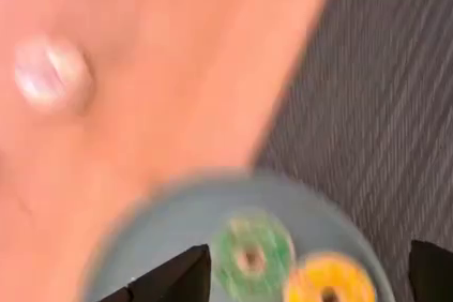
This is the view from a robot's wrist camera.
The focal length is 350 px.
Input: After rotating the image 360 degrees, does the green donut near [252, 246] appear to the left of the yellow donut near [330, 295]?
Output: Yes
Input: From the camera's view, the space between the green donut near [252, 246] and the yellow donut near [330, 295] lies on which side of the green donut near [252, 246], right or left?
Output: Right
Input: If the photo is revealed on screen with a downward wipe, which of the yellow donut near [330, 295] or the green donut near [252, 246] shows up first?
Output: The green donut
